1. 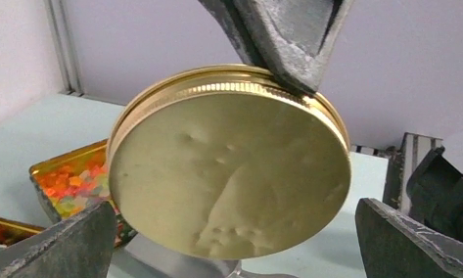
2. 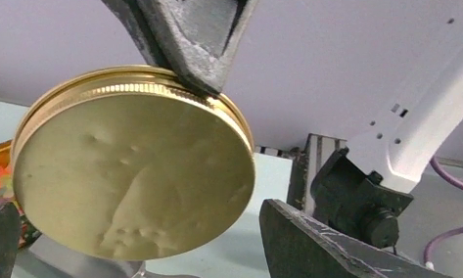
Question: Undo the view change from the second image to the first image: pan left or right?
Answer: right

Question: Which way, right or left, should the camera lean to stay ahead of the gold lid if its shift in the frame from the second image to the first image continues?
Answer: right

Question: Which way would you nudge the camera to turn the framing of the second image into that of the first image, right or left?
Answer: left

